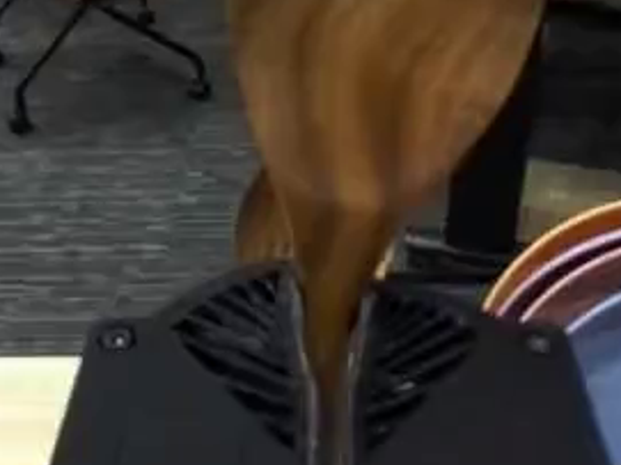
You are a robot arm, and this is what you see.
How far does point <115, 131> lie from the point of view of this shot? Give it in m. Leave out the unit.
2.47
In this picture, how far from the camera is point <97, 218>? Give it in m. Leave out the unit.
2.16
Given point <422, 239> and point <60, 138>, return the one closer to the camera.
point <422, 239>
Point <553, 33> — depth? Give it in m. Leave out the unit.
2.93
